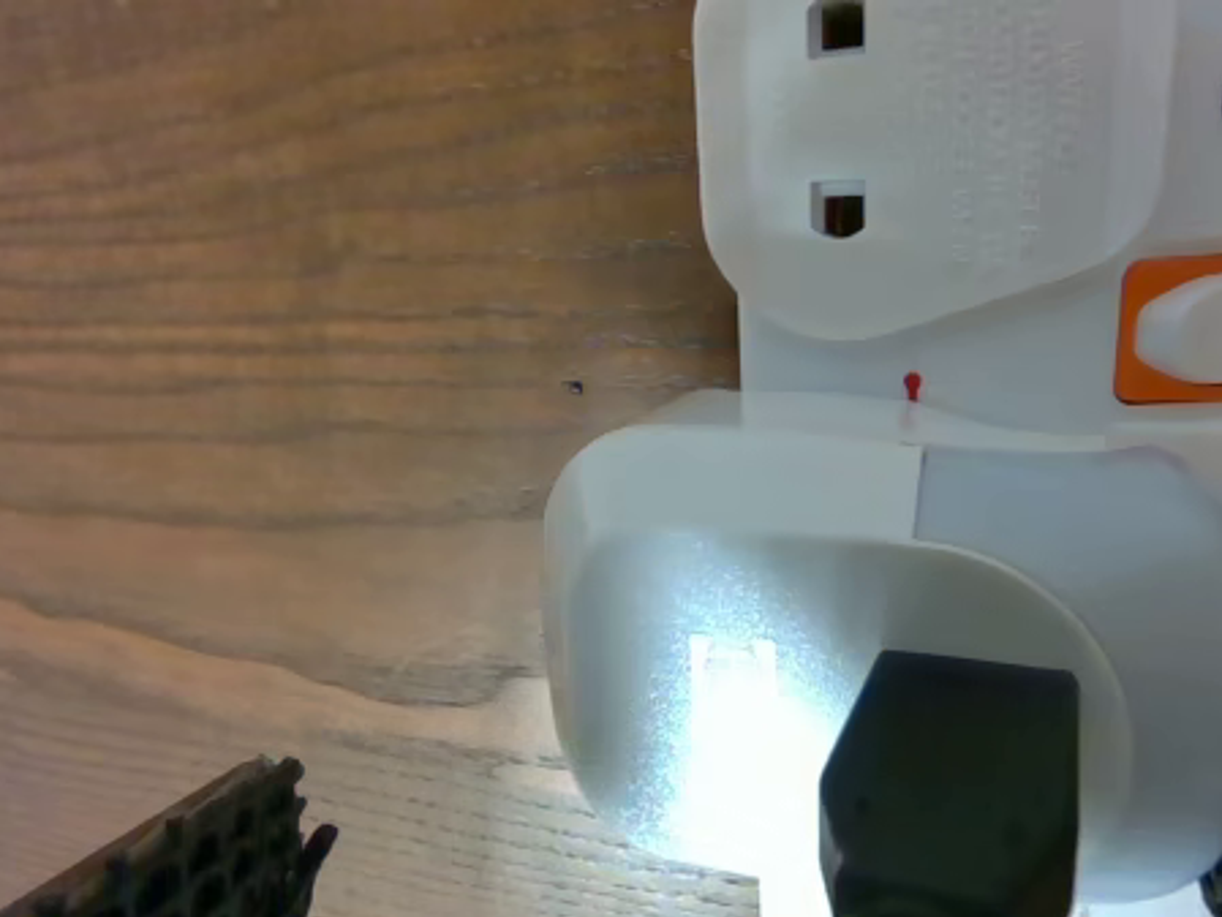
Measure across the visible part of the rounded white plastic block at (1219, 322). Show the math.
True size ≈ 1.1 cm
Edge pixels: (1219, 276), (1219, 382)
Size in pixels = 382 − 276 = 106 px
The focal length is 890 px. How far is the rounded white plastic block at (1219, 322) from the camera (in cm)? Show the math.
Depth = focal length × true size ÷ size in pixels = 890 × 1.1 ÷ 106 = 9.2 cm
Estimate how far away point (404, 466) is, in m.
0.161
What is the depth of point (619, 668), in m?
0.087
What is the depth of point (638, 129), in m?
0.130
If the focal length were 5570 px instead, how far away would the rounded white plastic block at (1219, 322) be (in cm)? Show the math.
Depth = focal length × true size ÷ size in pixels = 5570 × 1.1 ÷ 106 = 57.8 cm
